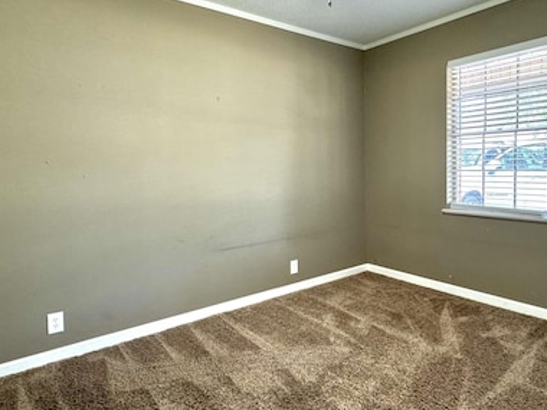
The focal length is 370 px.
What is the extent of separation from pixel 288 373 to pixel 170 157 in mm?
1737

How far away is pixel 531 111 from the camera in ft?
8.69

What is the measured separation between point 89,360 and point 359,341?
5.74 ft

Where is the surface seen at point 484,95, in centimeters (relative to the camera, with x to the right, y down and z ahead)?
(180, -93, 294)

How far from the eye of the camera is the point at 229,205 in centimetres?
320

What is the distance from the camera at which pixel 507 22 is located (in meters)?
2.71

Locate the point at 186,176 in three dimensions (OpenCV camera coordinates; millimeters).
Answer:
(-655, -232, 2980)

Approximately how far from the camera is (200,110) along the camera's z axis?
9.85 ft

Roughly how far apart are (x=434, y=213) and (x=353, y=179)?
0.96m

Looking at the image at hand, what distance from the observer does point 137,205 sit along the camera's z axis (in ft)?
9.15

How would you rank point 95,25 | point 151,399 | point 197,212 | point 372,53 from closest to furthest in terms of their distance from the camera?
point 151,399, point 95,25, point 197,212, point 372,53

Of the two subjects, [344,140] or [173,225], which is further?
[344,140]

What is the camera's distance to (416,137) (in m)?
3.48

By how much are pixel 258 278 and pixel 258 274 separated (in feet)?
0.13

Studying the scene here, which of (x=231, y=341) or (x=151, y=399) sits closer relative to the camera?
(x=151, y=399)

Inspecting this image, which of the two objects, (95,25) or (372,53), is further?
(372,53)

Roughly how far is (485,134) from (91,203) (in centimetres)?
308

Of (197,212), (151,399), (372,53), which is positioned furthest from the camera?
(372,53)

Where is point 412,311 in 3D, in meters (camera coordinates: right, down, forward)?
(1.16, 0.87, 2.98)

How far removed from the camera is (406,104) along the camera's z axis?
354 centimetres

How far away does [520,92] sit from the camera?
271cm

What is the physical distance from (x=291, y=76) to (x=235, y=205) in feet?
4.35

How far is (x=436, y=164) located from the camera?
131 inches
